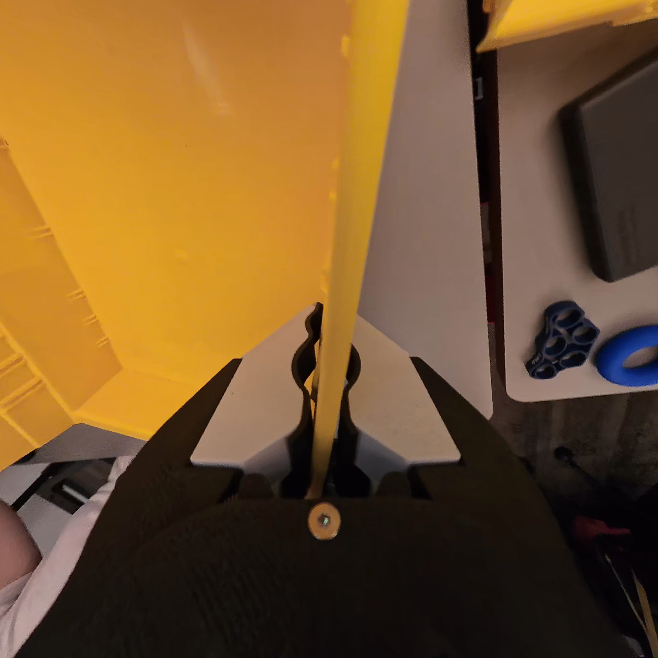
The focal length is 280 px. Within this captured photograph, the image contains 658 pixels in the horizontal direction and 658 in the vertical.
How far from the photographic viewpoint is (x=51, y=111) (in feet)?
0.418

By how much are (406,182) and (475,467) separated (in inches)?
6.86

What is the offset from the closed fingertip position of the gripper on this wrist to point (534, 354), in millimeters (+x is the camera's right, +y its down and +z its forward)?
(209, 39, 126)

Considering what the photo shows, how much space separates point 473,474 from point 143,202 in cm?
18.4

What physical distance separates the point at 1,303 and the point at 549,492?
2208 millimetres

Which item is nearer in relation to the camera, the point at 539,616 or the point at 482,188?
the point at 539,616

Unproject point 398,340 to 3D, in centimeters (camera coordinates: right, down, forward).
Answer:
(6.4, 1.1, 25.5)

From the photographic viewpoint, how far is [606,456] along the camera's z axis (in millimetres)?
1321

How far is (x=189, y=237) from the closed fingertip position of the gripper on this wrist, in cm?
8.5

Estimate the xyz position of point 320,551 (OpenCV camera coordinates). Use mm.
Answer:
(-1, 38, 47)

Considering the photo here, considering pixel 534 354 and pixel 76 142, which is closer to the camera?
pixel 76 142

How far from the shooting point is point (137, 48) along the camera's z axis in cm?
10.8

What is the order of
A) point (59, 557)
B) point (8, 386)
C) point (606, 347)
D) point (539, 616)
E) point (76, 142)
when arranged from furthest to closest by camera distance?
point (59, 557) → point (606, 347) → point (8, 386) → point (76, 142) → point (539, 616)

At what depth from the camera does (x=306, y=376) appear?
10.7 cm

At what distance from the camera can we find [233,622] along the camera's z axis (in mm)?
39

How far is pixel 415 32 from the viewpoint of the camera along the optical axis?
14.1 cm

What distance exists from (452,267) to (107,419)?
284mm

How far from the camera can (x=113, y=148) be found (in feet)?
0.434

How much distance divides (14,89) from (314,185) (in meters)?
0.142

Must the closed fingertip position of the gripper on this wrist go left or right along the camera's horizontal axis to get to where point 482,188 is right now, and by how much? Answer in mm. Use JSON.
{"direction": "right", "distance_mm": 124}

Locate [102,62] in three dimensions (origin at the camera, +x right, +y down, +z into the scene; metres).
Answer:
(-0.093, -0.109, 0.113)

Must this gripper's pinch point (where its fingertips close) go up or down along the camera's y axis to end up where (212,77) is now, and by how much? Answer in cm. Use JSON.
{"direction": "up", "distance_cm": 8.7}

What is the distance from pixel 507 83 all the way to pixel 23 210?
0.955 feet

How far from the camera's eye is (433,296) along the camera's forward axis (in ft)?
0.737

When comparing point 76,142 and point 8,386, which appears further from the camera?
point 8,386

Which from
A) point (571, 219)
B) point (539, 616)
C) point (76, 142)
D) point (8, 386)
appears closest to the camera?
point (539, 616)

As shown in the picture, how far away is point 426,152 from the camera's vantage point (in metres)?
0.170
